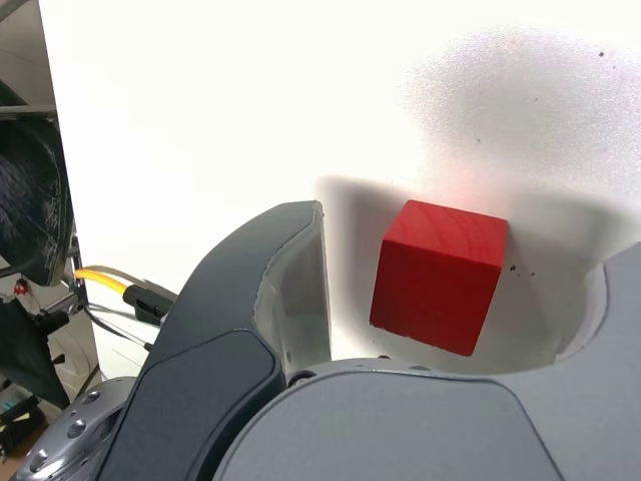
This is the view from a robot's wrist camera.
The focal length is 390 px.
| lens-to-surface at (190,409) distance | 2.5 in |
| 3D distance between the surface at (183,125) and the red cube at (439,276) | 5.8 in |
| depth to the red cube at (439,276) | 5.3 in |
